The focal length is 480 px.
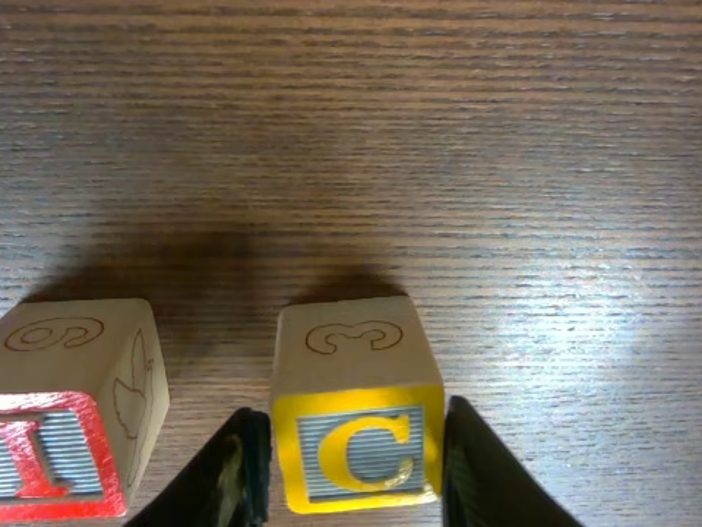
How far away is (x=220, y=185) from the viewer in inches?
3.67

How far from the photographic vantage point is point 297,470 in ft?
0.277

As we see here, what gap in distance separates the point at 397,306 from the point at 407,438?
2.8 centimetres

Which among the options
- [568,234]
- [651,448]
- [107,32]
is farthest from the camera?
[651,448]

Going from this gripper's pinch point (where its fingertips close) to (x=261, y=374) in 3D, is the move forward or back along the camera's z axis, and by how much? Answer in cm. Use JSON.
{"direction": "forward", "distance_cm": 1.8}

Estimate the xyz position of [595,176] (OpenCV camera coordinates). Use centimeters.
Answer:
(5.0, -1.8, 9.8)

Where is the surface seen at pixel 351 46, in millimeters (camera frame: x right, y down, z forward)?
(0, -39, 84)

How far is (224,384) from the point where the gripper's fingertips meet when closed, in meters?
0.033

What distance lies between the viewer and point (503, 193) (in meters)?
0.098

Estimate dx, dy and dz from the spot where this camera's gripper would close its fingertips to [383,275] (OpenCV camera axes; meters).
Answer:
(0.011, -0.031, 0.009)

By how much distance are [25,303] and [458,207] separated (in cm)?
9.5

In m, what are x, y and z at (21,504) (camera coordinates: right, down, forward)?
(-0.061, 0.044, 0.085)

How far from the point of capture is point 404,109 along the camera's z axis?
0.090m

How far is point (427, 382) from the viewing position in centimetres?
8.1

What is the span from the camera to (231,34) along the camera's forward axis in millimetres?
82

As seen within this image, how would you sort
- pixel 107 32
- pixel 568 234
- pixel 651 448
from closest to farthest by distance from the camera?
pixel 107 32, pixel 568 234, pixel 651 448

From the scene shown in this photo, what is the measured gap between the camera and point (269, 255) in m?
0.100

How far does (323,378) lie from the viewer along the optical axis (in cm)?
8.3

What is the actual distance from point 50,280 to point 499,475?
0.311 ft

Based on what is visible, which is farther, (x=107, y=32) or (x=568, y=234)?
(x=568, y=234)

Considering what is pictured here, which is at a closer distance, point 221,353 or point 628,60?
point 628,60

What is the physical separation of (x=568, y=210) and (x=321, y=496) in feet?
0.247

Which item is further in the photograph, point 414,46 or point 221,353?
point 221,353

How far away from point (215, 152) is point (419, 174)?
0.040 meters

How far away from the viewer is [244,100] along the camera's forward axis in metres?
0.087

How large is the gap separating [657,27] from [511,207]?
0.040 m

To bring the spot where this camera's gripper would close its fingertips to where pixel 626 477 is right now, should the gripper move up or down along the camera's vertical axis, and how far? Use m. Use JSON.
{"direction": "down", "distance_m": 0.028}
